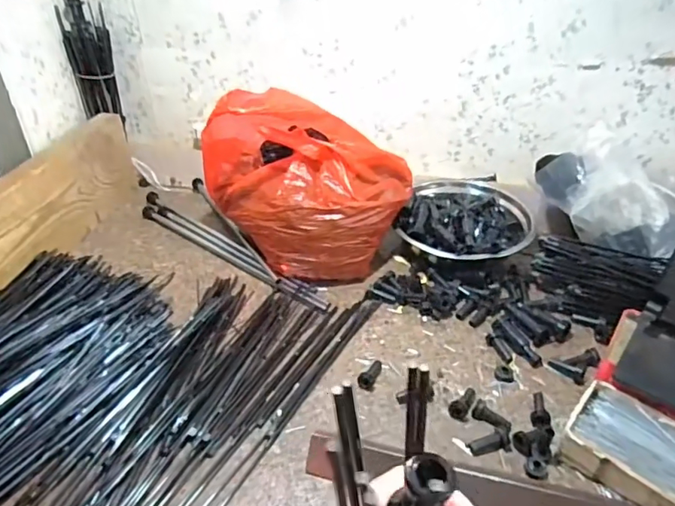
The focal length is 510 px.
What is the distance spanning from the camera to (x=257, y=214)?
678mm

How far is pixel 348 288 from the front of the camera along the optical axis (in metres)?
0.699

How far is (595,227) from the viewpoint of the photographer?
70.5 centimetres

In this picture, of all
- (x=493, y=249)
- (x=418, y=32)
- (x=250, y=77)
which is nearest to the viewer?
(x=493, y=249)

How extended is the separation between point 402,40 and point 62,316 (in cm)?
58.1

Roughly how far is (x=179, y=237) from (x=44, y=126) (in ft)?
0.837

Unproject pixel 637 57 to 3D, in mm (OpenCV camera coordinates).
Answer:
(400, -260, 707)

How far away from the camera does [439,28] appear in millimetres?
735

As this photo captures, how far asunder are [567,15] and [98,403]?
2.430 ft

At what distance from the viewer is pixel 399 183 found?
698mm

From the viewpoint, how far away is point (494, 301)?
0.655 m

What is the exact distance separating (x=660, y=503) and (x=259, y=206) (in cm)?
52.2

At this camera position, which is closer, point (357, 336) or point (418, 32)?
point (357, 336)

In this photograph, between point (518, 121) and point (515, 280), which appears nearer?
point (515, 280)

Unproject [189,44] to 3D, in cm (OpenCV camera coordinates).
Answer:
(-23.2, -32.4, 81.0)

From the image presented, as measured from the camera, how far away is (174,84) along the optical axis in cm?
85.0

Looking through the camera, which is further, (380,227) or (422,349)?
(380,227)

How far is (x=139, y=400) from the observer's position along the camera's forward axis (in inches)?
20.59

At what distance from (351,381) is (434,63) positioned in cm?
47.9

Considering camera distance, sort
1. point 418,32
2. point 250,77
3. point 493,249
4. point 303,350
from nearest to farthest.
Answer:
point 303,350
point 493,249
point 418,32
point 250,77

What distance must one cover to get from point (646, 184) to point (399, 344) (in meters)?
0.388

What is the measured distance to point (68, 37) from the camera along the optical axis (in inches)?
30.86

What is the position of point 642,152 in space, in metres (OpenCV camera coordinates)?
(0.452, -0.148, 0.782)
